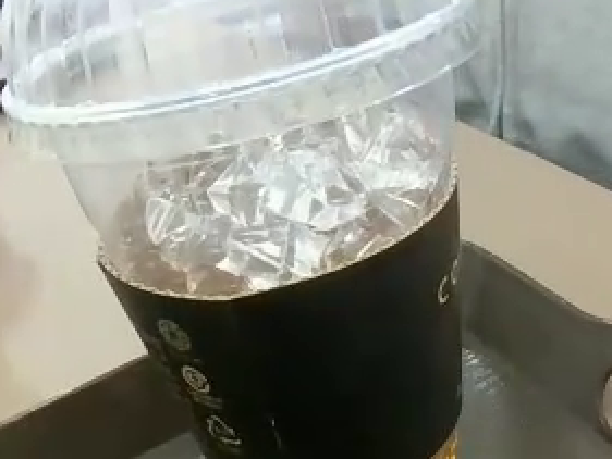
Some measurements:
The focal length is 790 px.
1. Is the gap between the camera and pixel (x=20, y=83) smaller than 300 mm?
Yes.
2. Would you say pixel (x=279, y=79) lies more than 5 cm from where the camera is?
Yes.
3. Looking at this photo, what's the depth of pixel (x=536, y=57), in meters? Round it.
0.46
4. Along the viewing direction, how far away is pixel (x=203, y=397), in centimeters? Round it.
15
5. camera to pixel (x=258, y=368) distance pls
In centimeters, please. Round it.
14
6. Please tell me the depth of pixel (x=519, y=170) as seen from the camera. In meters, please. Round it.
0.39
